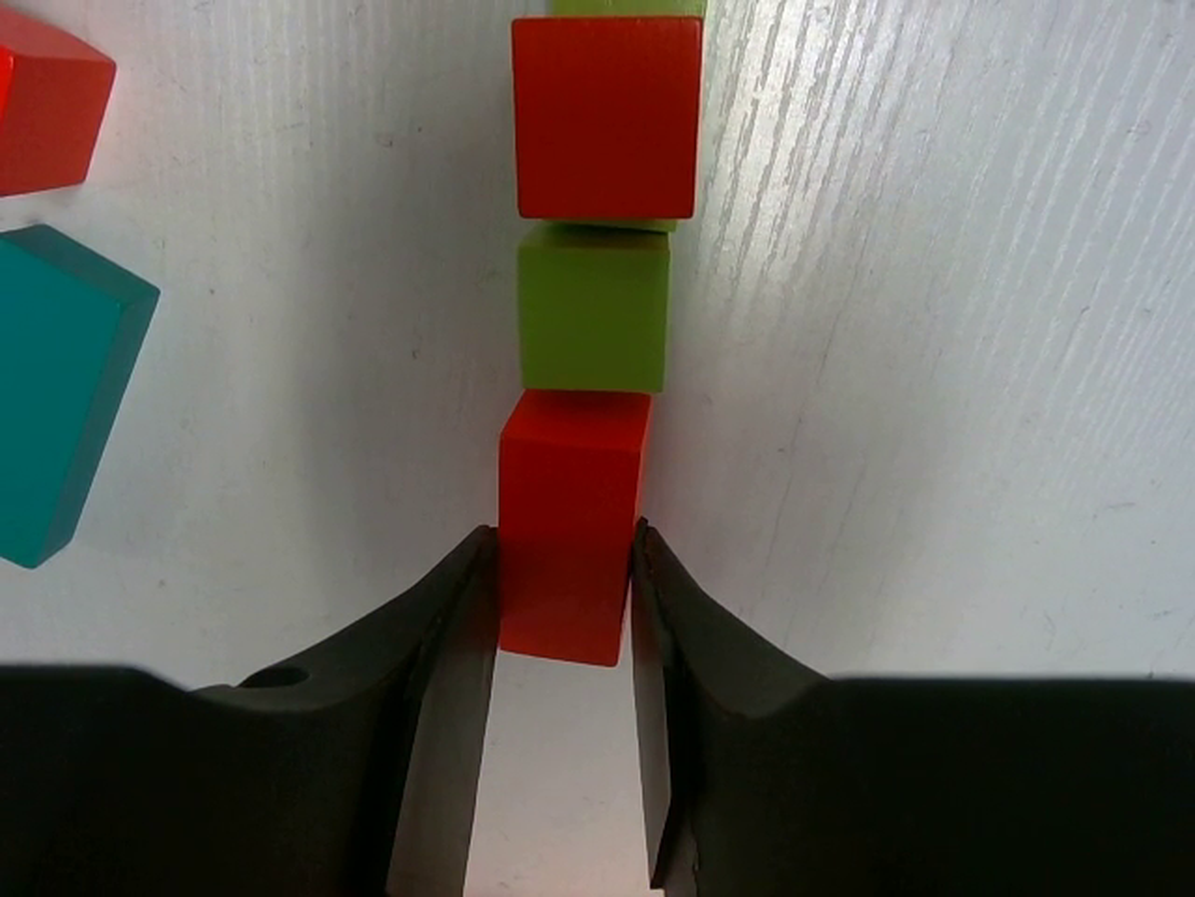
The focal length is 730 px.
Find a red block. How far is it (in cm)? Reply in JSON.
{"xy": [570, 456], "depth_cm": 12.6}
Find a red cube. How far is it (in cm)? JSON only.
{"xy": [56, 83], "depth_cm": 12.1}
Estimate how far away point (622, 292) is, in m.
0.12
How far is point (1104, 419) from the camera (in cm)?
14.9
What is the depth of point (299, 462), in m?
0.17
